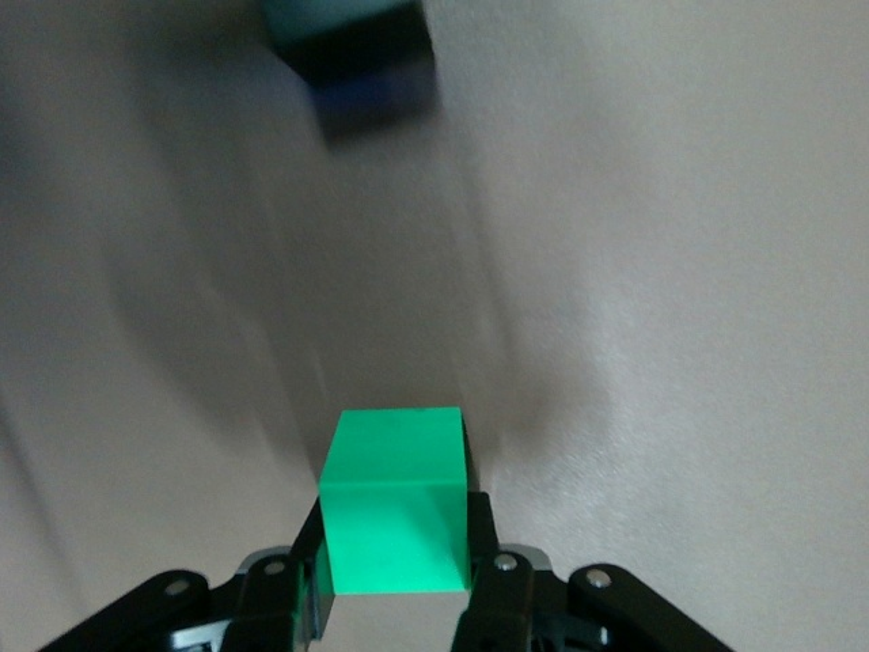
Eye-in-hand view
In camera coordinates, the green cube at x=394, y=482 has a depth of 0.125 m.
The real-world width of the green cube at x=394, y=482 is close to 0.035 m.
